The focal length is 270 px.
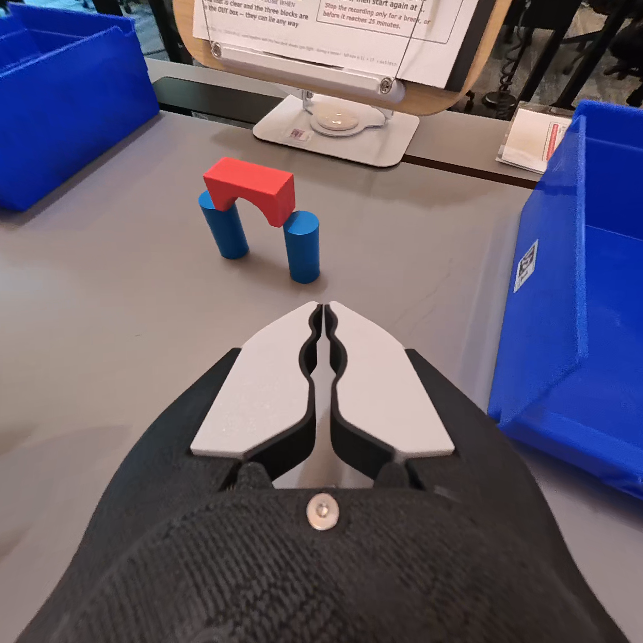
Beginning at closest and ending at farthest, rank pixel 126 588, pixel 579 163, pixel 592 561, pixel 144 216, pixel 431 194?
pixel 126 588 < pixel 592 561 < pixel 579 163 < pixel 144 216 < pixel 431 194

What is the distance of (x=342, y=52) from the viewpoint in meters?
0.260

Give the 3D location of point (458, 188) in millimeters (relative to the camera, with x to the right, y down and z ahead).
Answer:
(174, -169, 343)

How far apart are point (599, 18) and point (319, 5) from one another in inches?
192.72

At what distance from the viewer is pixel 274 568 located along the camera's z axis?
4.4cm

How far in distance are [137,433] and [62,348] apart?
108mm

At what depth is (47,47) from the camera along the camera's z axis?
0.419m

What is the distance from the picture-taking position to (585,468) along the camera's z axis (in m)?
0.158

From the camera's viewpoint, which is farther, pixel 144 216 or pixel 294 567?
pixel 144 216

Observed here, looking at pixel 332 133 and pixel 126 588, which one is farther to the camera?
pixel 332 133

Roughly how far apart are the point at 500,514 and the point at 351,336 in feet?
0.207

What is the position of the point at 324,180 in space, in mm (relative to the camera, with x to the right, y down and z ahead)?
(5, -182, 351)

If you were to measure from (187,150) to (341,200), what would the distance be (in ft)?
0.789

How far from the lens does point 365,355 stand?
9.2 cm

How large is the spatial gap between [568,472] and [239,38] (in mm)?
485

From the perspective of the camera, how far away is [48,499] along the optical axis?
17.7 centimetres

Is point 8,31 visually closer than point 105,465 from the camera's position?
No

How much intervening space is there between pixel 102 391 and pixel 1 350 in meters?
0.103

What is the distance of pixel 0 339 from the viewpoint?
23.5 centimetres

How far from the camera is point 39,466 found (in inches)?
7.32

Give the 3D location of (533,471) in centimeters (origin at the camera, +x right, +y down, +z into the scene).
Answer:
(14.3, 10.0, 18.4)

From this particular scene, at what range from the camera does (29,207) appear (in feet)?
1.057

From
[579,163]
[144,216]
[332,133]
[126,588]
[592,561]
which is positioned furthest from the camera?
[332,133]
